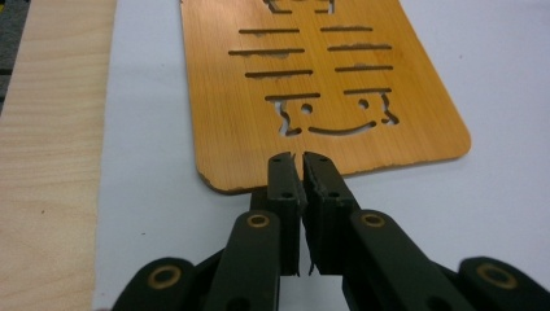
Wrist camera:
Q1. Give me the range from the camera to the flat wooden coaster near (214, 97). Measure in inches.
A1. ~5.3 inches.

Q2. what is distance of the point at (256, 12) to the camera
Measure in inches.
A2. ~6.5 inches.

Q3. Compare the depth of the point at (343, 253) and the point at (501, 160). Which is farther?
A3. The point at (501, 160).

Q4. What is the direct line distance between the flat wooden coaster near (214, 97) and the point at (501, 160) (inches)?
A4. ~6.1 inches.

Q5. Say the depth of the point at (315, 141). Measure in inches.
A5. ~5.3 inches.

